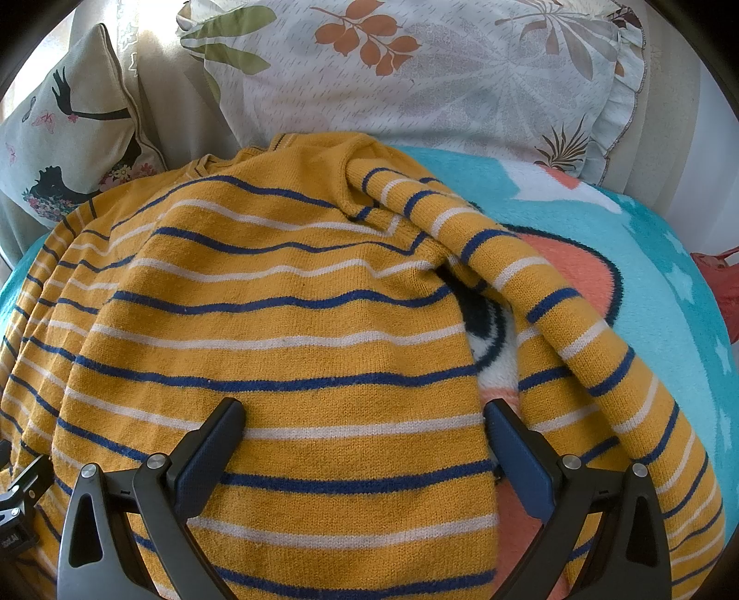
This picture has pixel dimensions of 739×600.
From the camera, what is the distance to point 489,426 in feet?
0.32

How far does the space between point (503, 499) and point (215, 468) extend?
4.34 inches

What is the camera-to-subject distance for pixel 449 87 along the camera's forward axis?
0.585 feet

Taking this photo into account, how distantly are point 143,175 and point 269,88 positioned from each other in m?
0.23

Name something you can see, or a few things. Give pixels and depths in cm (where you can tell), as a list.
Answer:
- large leaf-print pillow (439, 79): 17.3 cm
- smaller cushion (69, 139)
- turquoise fleece blanket (656, 296)

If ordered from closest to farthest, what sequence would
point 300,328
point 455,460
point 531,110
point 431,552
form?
point 431,552, point 455,460, point 300,328, point 531,110

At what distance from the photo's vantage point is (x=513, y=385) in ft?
0.37

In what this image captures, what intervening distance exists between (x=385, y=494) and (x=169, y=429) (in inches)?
3.71

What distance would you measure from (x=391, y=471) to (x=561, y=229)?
0.21m

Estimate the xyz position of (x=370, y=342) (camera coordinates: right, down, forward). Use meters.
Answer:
(0.002, 0.010, 0.114)

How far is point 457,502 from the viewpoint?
0.08m

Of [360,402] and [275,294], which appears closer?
[360,402]

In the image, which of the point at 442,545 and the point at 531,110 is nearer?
the point at 442,545

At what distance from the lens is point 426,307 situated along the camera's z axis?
0.13 meters

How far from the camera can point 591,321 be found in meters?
0.08

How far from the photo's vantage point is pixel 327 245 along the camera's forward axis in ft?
0.50

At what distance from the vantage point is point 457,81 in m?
0.17

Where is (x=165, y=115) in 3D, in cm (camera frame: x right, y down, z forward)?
(-25.1, -25.4, 21.7)
